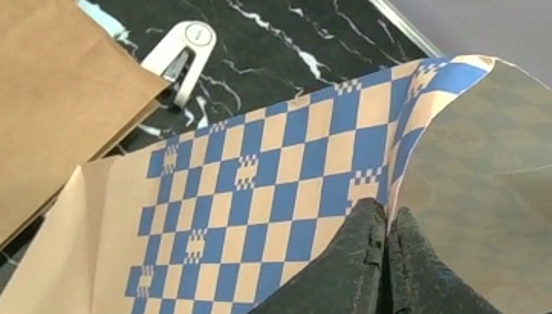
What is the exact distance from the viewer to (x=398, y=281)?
9.6 cm

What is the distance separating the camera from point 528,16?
0.60 meters

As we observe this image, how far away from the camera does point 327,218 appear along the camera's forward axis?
177 mm

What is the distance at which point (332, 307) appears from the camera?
85 mm

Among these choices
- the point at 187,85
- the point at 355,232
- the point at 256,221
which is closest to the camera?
the point at 355,232

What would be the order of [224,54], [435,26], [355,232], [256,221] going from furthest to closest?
[435,26], [224,54], [256,221], [355,232]

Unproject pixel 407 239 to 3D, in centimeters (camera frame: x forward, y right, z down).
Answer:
(11.2, 2.3, 1.4)

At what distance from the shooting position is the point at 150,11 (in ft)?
1.78

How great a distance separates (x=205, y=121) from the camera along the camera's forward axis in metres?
0.52

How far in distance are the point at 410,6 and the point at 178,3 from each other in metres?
0.24

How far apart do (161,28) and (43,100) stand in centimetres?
14.2

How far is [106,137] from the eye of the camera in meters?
0.43

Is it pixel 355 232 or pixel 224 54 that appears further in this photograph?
pixel 224 54

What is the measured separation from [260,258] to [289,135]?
0.04m

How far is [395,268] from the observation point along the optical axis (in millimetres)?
101

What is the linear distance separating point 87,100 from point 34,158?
4.8cm

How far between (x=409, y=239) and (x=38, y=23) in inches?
15.10

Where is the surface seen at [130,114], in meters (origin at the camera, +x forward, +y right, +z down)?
(0.437, -0.089, -0.027)

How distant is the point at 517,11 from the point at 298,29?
211 millimetres

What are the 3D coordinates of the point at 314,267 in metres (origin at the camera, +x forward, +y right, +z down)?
(0.101, 0.006, 0.017)

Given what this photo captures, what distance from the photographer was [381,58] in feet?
2.02

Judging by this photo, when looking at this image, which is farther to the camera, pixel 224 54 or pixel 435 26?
pixel 435 26
